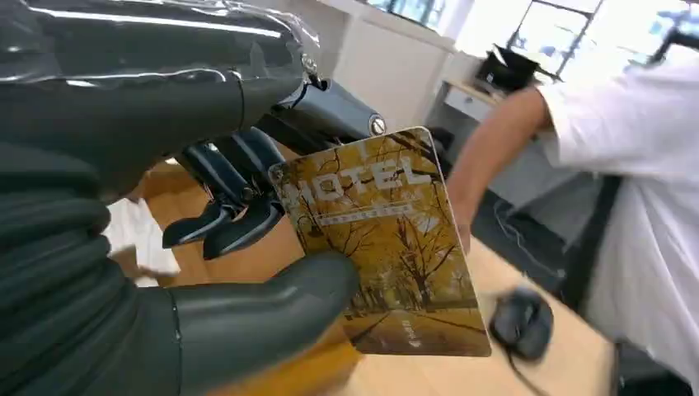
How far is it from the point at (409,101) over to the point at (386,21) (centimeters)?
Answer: 13.3
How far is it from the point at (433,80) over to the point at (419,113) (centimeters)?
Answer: 5.3
